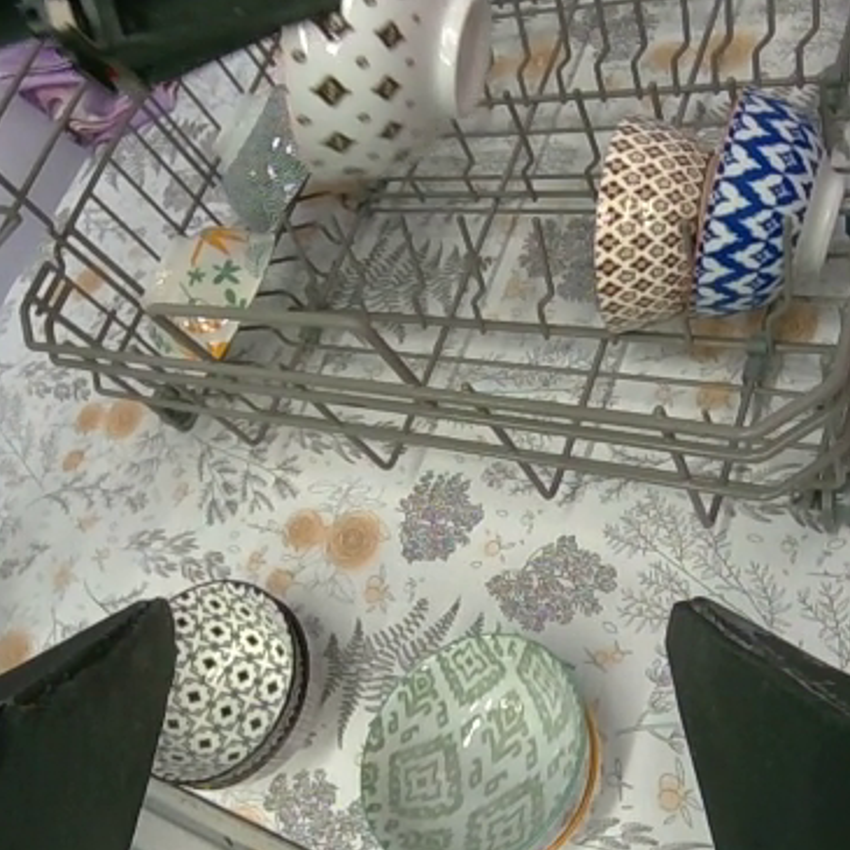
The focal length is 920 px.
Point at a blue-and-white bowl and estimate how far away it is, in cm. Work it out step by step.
Pixel: (771, 154)
Endpoints: (720, 315), (788, 105)
Span in pixels = √((788 - 720)² + (315 - 105)²) = 221 px
True span ≈ 10.0 cm
Distance = focal length × true span / span in pixels = 920 × 10.0 / 221 = 41.6 cm
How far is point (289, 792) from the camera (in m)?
0.529
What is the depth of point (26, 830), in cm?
9.7
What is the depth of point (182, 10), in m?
0.313
